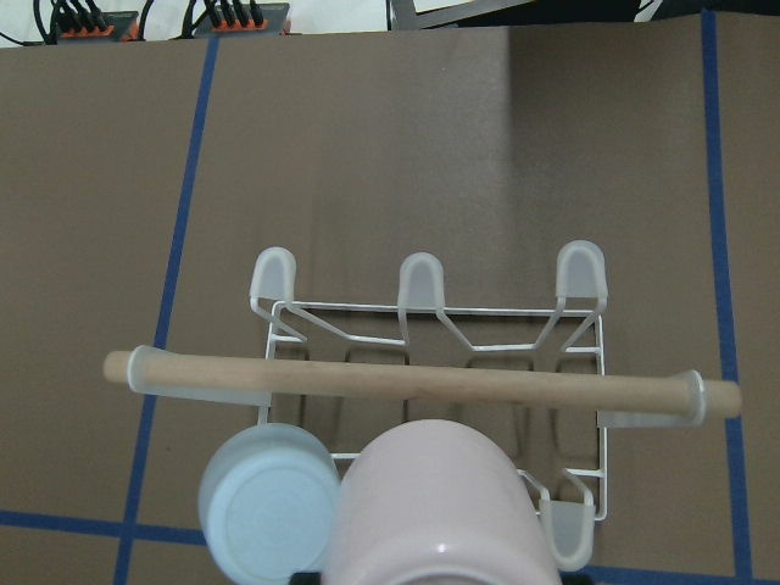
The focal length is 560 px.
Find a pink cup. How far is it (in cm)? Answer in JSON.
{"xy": [434, 508], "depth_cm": 14.0}
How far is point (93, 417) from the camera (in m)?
0.417
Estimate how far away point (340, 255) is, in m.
0.425
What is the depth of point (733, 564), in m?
0.341
